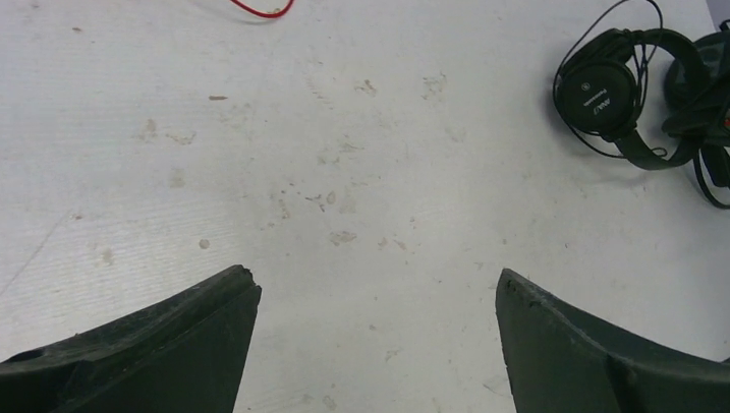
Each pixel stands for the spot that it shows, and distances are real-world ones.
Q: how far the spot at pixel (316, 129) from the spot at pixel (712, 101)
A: 40.5cm
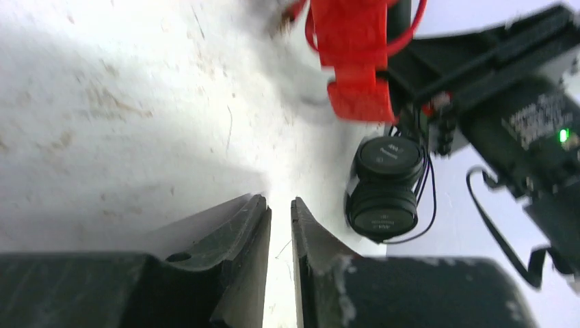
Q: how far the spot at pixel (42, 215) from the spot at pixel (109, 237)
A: 1.9cm
